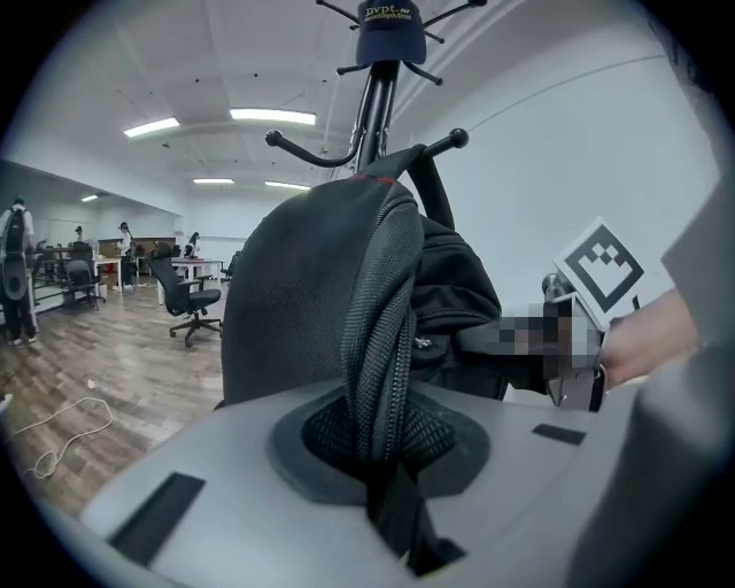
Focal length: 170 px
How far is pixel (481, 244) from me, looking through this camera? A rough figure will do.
By my estimate, pixel (481, 244) is 1.0 metres from the camera.
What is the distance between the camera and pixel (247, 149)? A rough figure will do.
From the lens, pixel (247, 149) is about 2.8 metres away.
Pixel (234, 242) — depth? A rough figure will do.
Seen from the camera, pixel (234, 242) lies at a depth of 4.2 metres.
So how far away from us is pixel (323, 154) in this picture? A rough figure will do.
Pixel (323, 154) lies at roughly 2.6 metres from the camera.
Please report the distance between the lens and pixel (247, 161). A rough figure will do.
From the viewpoint of this photo, pixel (247, 161) is 3.2 metres away.
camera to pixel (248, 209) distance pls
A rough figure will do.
The z-distance from the camera to pixel (248, 209) is 4.2 metres.
